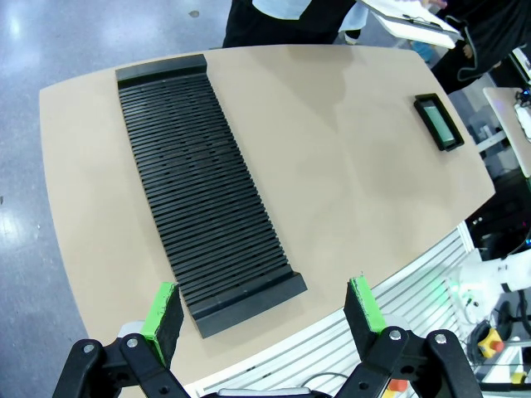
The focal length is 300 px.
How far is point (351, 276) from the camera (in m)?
0.54
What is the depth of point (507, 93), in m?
1.57
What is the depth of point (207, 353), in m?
0.42
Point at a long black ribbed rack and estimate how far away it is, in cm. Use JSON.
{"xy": [233, 271], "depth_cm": 45.0}
